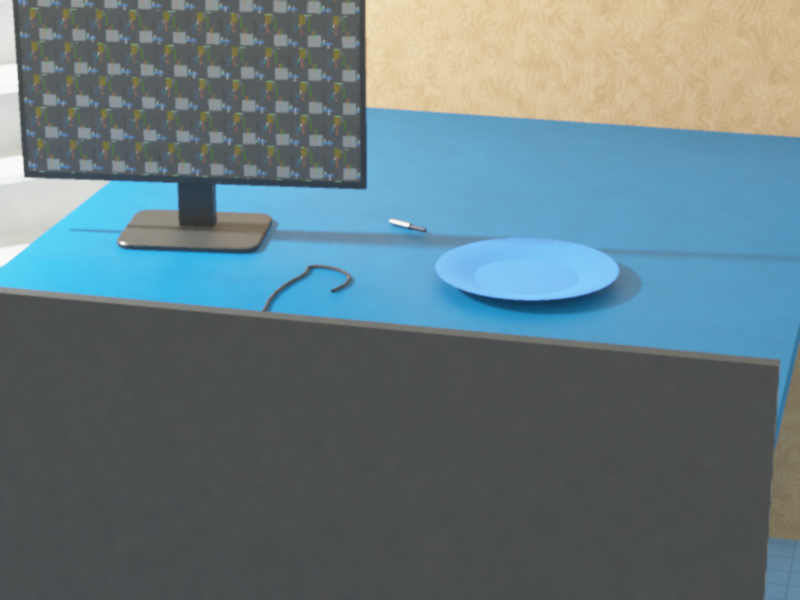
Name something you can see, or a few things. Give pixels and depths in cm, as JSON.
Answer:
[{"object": "plate", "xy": [527, 268], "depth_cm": 317.8}]

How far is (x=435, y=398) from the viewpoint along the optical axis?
2545mm

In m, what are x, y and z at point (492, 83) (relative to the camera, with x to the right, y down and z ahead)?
(0.169, -0.396, 3.946)

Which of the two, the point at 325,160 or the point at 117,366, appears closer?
the point at 117,366

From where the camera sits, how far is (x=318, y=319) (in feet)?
8.396

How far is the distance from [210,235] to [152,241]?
0.090m

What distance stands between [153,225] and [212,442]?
2.546 feet

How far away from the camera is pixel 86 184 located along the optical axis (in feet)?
15.219

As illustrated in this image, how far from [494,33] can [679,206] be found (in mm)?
623

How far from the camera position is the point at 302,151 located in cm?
326.6

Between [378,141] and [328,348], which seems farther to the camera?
[378,141]

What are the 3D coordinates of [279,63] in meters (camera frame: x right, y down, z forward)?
(-0.180, -0.353, 3.222)

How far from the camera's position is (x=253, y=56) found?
322.3 centimetres

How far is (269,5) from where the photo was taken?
3.193 meters

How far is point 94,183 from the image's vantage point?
4647mm

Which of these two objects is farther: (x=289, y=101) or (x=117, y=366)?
(x=289, y=101)

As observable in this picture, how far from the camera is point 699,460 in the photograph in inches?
97.91

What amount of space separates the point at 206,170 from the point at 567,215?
58.0 cm
